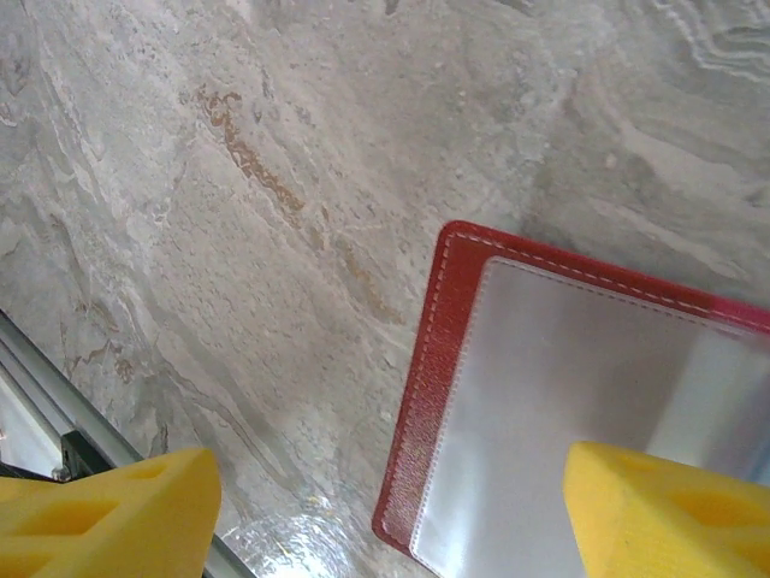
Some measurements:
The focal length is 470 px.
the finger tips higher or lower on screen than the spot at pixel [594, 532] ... higher
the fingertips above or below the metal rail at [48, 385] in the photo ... below
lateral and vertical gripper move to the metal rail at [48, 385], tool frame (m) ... left 0.274 / down 0.159
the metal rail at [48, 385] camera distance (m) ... 0.377
